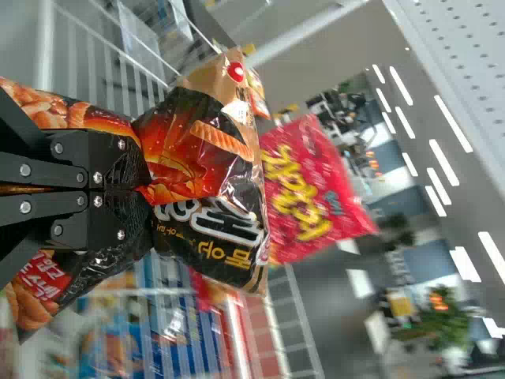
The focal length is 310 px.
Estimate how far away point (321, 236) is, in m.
0.36
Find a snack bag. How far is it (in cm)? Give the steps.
Position in the image: (314, 209)
Edges: (279, 127), (324, 247)
Apparent size = sqrt((324 - 279)**2 + (247 - 127)**2) = 128 px
True size ~ 16.0 cm
Depth = focal length * true size / apparent size = 310 * 16.0 / 128 = 38.8 cm
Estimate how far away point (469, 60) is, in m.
0.35
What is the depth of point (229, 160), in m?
0.17
